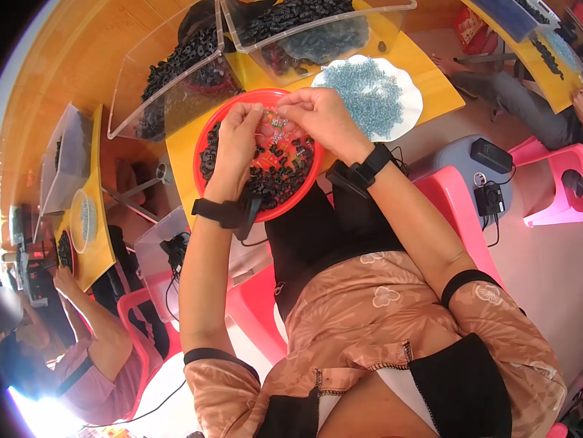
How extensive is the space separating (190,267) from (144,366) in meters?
0.520

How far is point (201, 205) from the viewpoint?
0.876 ft

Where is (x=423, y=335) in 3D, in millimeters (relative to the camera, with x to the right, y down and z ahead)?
(134, 122, 182)

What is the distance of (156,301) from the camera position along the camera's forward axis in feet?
2.177

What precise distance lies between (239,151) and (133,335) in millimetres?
654

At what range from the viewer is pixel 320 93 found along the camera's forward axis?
0.254 meters

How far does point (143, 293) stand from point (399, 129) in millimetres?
862

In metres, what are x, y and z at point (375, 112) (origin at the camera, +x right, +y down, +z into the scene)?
(0.131, -0.173, 0.319)

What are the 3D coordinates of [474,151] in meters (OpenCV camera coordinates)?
(0.485, -0.187, 0.440)

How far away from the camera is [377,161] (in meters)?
0.240

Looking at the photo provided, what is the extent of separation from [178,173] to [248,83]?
0.795 ft

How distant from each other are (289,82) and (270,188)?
21.4cm

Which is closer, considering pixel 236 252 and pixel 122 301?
pixel 122 301

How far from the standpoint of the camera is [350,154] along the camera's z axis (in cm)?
25.1

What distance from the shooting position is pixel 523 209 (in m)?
0.633

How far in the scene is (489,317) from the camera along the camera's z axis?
0.144 metres

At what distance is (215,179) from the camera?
0.861 ft

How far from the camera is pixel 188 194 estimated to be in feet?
1.432

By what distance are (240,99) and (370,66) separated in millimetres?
250
